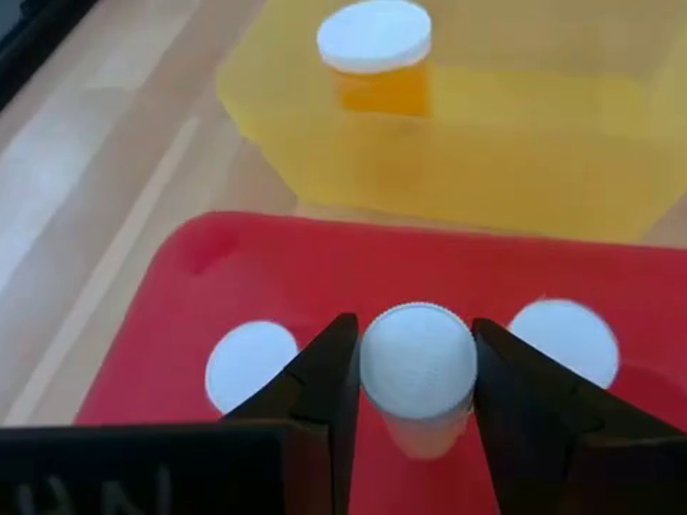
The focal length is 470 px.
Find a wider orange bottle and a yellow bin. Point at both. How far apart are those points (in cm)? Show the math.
Wider orange bottle: pixel (374, 35), depth ≈ 18.0 cm
Yellow bin: pixel (591, 99), depth ≈ 23.5 cm
Gap across the image ≈ 11.1 cm
Depth gap = 23.5 - 18.0 = 5.5 cm
Straight-line distance = √(gap across the image² + depth gap²) = √(11.1² + 5.5²) = 12.4 cm
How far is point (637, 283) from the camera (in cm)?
12.7
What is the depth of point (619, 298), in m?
0.13
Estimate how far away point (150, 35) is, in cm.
33.7
